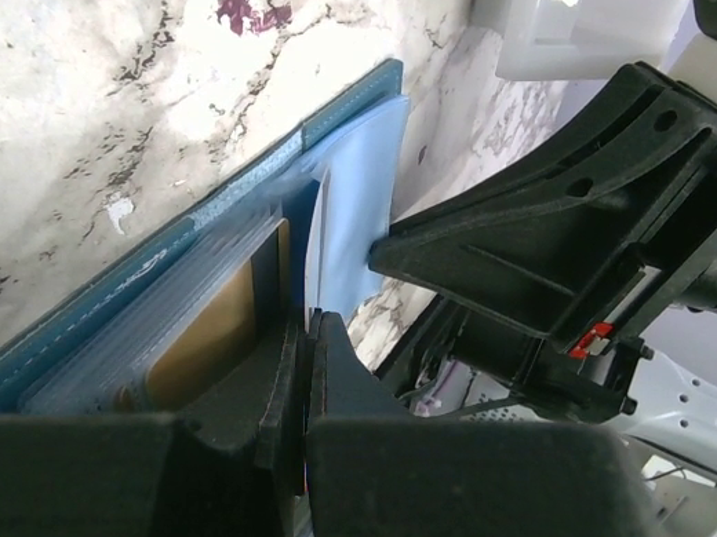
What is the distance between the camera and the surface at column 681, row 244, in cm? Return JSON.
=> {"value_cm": 19.1}
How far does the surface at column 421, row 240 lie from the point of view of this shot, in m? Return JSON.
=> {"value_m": 0.207}
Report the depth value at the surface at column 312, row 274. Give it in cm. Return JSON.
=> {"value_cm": 15.0}
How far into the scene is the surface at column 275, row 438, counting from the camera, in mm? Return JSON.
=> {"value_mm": 72}
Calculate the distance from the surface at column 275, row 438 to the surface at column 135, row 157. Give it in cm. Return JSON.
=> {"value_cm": 5.9}
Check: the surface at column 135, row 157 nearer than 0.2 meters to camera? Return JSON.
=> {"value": true}
